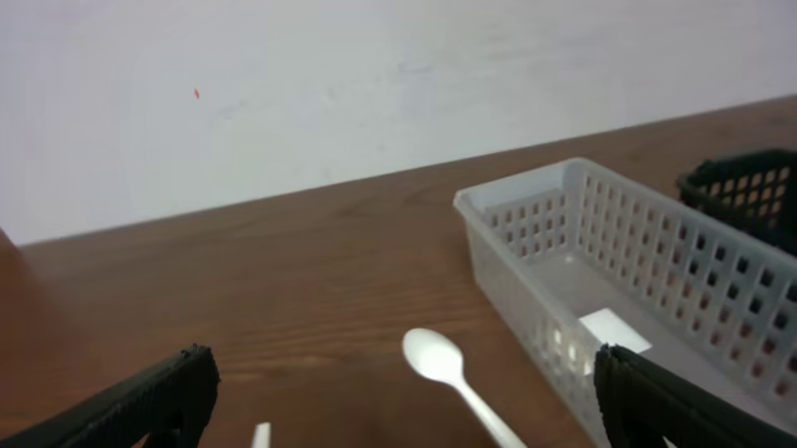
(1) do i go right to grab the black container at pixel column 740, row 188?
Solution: yes
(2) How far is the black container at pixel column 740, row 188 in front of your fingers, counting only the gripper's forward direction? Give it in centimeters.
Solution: 25.3
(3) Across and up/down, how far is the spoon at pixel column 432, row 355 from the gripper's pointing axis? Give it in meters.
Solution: right by 0.024 and down by 0.155
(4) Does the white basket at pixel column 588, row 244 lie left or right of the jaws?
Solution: right
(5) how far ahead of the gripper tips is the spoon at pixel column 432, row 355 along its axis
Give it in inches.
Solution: 6.5
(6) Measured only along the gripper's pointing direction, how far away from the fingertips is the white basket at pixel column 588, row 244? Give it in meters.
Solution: 0.258
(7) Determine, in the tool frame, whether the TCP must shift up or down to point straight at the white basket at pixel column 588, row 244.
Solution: down
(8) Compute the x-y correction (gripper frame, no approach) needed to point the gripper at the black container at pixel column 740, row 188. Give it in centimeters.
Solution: right by 29.2 and down by 5.2
